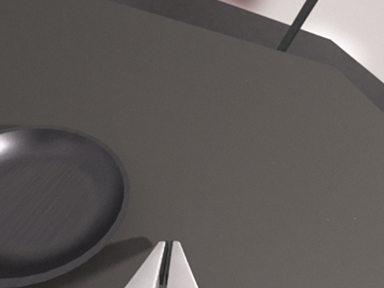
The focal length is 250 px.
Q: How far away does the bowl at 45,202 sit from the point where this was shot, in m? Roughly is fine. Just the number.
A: 0.12
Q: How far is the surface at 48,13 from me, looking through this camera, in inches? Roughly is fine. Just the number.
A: 10
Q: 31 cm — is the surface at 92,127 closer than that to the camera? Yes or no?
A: yes
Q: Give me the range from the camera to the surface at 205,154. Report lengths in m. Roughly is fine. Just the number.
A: 0.19
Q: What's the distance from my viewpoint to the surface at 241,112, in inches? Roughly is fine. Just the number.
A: 10
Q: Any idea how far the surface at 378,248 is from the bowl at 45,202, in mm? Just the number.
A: 225
